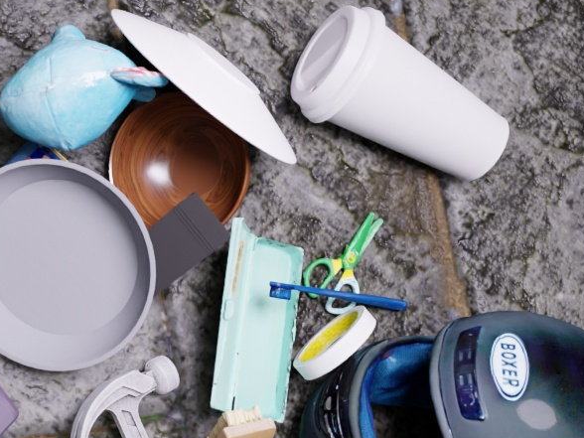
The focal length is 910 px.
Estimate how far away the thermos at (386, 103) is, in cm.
98.7
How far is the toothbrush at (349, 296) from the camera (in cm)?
94.7
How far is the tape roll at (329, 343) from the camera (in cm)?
92.6
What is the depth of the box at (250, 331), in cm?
91.5
